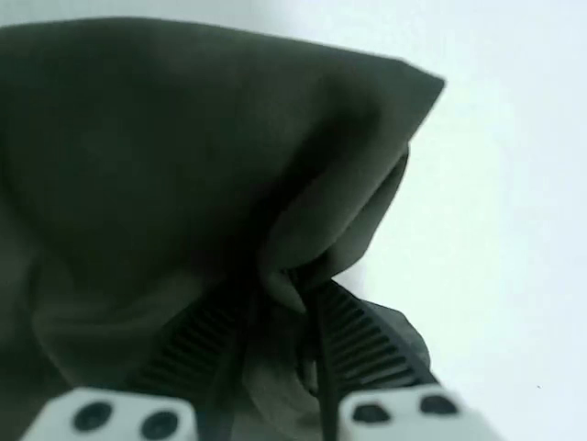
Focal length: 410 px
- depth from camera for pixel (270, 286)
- about 123 millimeters
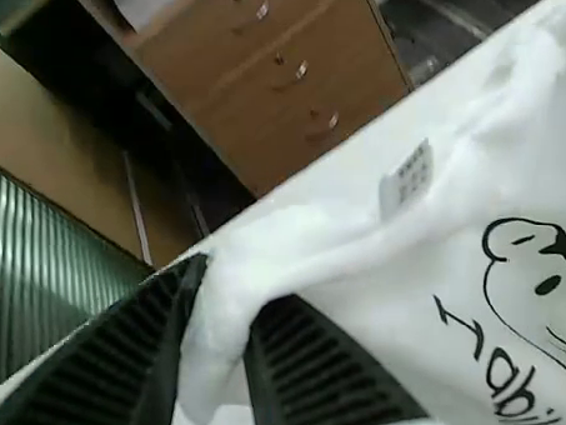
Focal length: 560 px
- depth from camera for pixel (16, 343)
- about 1069 millimeters
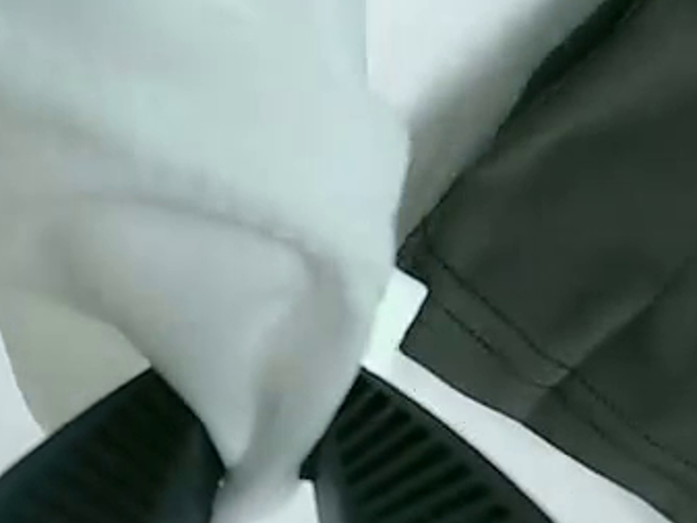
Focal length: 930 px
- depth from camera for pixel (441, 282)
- about 176 millimeters
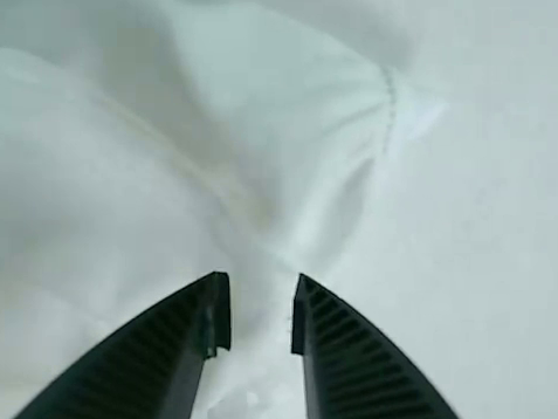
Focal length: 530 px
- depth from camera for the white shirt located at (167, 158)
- about 146 millimeters
